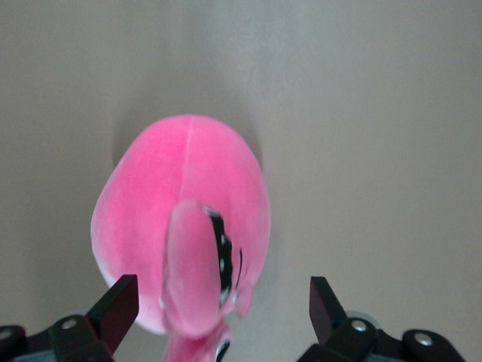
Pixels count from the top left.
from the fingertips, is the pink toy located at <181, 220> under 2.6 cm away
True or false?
false
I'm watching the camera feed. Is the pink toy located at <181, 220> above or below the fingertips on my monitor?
above
